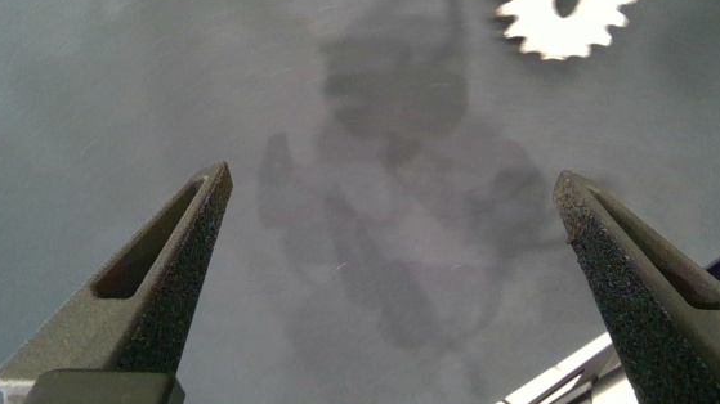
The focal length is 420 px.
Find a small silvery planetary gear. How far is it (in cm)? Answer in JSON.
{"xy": [559, 37], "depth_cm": 14.9}
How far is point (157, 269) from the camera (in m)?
0.082
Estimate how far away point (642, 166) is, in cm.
19.2
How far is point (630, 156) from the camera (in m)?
0.190
